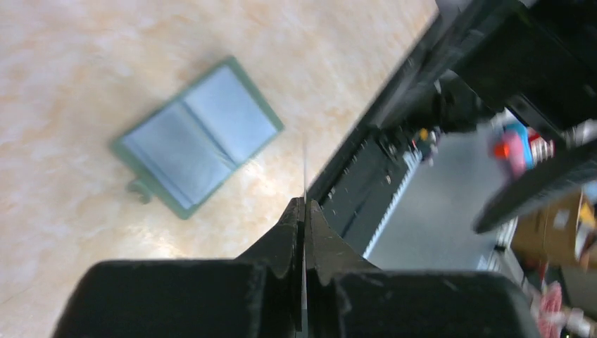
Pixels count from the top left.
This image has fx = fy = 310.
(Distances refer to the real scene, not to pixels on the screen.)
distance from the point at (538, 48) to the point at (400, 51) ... 42.2 centimetres.
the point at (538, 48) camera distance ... 15.6 centimetres.
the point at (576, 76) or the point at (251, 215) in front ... The point at (576, 76).
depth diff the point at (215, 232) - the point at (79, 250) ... 7.5 centimetres.
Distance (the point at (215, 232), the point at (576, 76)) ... 32.8 centimetres.
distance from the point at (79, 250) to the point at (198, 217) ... 10.8 centimetres.
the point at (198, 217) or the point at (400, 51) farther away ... The point at (400, 51).
